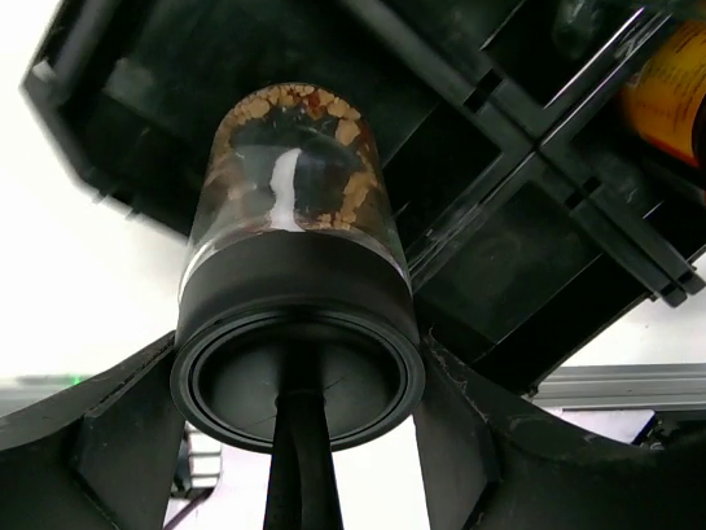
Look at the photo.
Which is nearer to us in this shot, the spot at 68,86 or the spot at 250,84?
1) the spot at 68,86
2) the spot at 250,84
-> 1) the spot at 68,86
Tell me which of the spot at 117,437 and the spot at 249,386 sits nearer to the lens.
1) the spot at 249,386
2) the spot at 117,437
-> 2) the spot at 117,437
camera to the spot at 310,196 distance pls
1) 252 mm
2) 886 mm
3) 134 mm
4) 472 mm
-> 3) 134 mm
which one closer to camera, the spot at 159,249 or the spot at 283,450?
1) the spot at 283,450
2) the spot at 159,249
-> 1) the spot at 283,450
